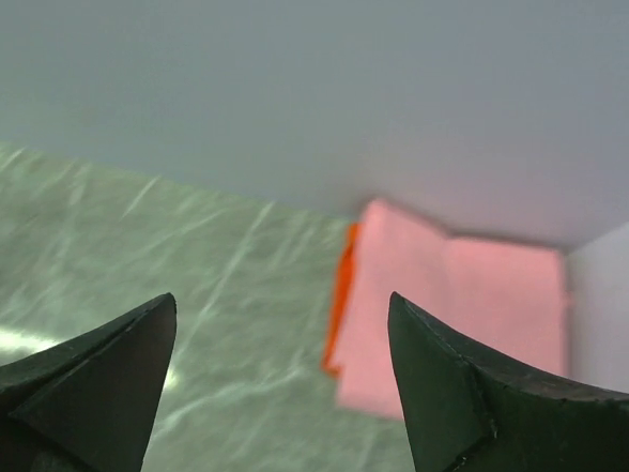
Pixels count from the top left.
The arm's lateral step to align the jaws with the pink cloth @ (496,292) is 9.1 inches right.
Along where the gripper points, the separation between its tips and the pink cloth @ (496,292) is 7.4 inches.
